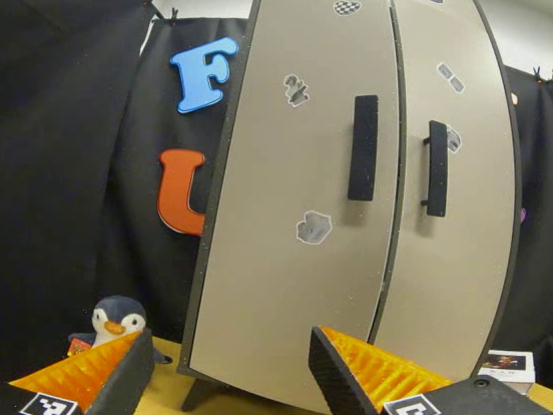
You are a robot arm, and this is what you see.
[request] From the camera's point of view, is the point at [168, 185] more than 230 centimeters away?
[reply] no
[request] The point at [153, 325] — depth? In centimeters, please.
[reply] 93.6 centimeters or so.
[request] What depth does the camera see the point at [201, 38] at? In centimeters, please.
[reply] The depth is 105.8 centimeters.
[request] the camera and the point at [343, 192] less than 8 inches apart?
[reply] no
